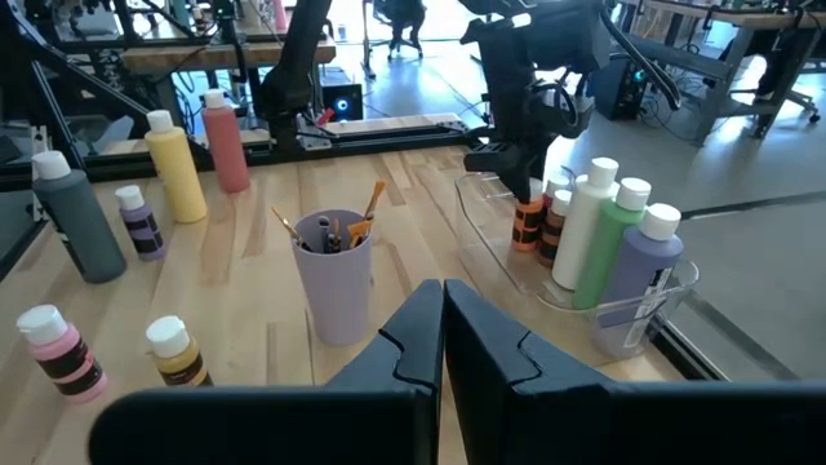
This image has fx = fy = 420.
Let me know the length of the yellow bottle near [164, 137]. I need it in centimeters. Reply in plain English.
In real life, the yellow bottle near [164, 137] is about 16.3cm long.
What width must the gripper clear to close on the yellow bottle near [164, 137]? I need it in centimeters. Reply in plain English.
Measured across, the yellow bottle near [164, 137] comes to 4.9cm.
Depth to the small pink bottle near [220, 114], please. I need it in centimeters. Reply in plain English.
In this image, the depth of the small pink bottle near [220, 114] is roughly 63.5cm.
